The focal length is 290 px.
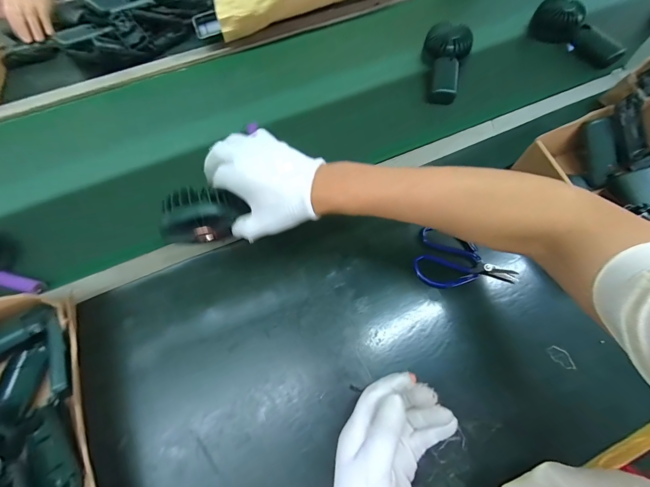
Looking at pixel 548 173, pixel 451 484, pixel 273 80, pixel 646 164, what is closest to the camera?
pixel 451 484

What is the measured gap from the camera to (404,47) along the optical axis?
1.879 feet

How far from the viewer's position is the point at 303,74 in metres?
0.63

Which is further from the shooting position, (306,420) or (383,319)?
(383,319)

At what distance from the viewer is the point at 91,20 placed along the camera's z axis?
632 mm

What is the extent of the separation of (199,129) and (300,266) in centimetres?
52.5

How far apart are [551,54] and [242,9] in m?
0.64

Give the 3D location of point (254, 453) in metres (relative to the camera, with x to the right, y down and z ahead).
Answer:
(-0.074, 0.223, 0.309)

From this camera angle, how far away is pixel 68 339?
319 mm

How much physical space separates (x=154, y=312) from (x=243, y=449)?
0.639 feet

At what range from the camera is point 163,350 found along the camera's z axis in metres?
0.35

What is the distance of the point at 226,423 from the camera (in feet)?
1.05

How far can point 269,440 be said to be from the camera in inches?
12.33

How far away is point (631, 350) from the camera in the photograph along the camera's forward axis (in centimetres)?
19.0

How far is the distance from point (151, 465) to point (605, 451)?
486 mm

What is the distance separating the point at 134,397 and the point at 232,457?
13.2 cm

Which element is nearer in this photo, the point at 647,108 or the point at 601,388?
the point at 601,388

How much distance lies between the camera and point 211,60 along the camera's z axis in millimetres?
599

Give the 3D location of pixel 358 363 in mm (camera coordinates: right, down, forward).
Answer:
(39, 139, 340)

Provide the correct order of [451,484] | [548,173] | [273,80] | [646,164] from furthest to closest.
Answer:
[273,80], [646,164], [548,173], [451,484]

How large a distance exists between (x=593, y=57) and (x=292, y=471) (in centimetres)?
84.9

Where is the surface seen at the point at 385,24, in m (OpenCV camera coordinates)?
(0.115, -0.416, 0.555)

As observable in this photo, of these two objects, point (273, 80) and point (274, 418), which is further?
point (273, 80)
